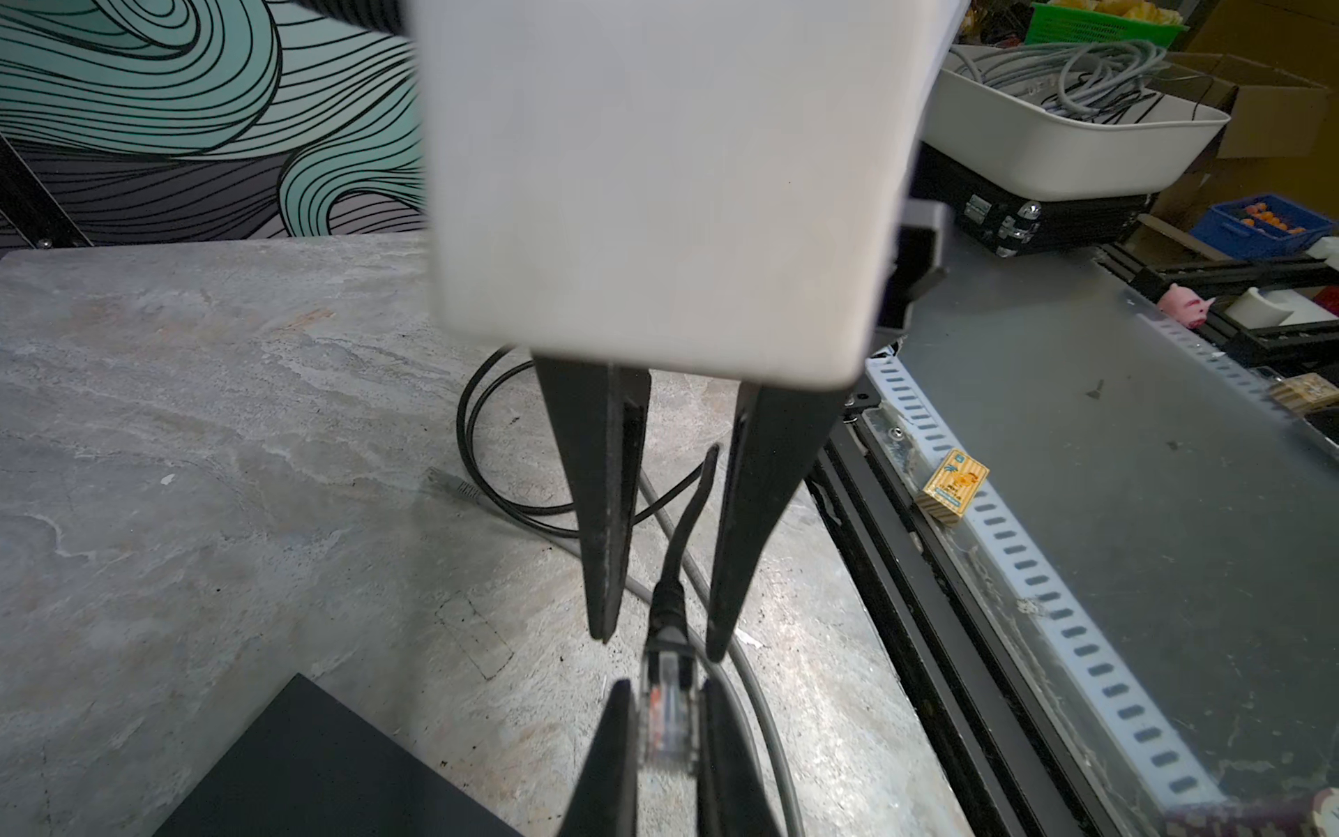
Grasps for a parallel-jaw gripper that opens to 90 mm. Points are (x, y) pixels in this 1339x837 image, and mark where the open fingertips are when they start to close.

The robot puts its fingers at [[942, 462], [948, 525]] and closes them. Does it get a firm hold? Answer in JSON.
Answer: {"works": false, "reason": "too_narrow"}

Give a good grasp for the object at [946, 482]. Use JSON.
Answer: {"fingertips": [[916, 470], [978, 513]]}

